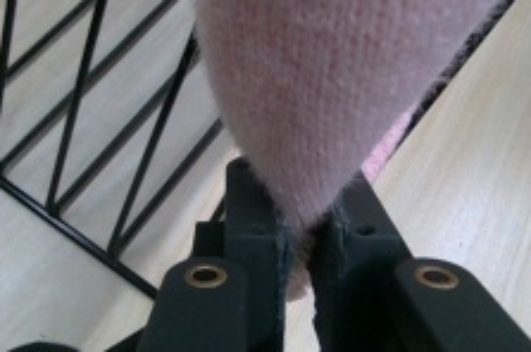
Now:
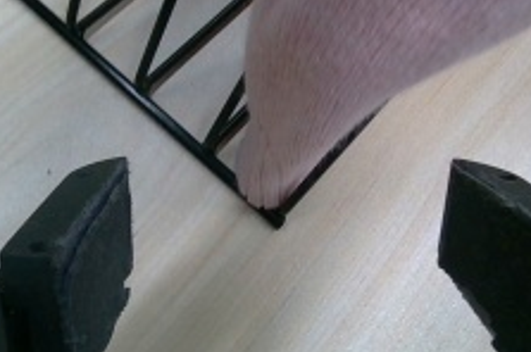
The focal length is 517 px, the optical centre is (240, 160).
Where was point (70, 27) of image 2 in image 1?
[48, 207]
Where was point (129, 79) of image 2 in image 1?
[101, 247]
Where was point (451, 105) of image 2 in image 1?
hidden
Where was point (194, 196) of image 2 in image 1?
hidden
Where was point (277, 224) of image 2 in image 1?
out of view
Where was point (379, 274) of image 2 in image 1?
out of view
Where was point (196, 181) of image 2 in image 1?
hidden
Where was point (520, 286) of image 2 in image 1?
on the gripper
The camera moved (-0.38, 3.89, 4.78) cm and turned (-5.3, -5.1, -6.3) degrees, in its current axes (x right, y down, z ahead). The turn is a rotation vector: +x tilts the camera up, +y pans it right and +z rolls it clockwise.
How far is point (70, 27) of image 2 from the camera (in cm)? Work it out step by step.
Same point in image 1: (48, 207)
Lens distortion: small
With the camera's turn undone = (48, 207) rotated by (5.3, 5.1, 6.3) degrees = (98, 140)
Parallax in y = 140 − 27 = 113 px
Pixels from centre = 140 − 160 = -20 px
Depth = (focal length × move down − pixels from centre × move ahead) / parallax = (517 × 3.89 − (-20) × 4.78) / 113 = (2011.13 − (-95.6)) / 113 = 2106.73 / 113 = 18.6 cm
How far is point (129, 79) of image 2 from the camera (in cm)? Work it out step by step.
Same point in image 1: (101, 247)
Lens distortion: small
With the camera's turn undone = (101, 247) rotated by (5.3, 5.1, 6.3) degrees = (145, 185)
Parallax in y = 185 − 79 = 106 px
Pixels from centre = 185 − 160 = 25 px
Depth = (focal length × move down − pixels from centre × move ahead) / parallax = (517 × 3.89 − 25 × 4.78) / 106 = (2011.13 − 119.5) / 106 = 1891.63 / 106 = 17.8 cm
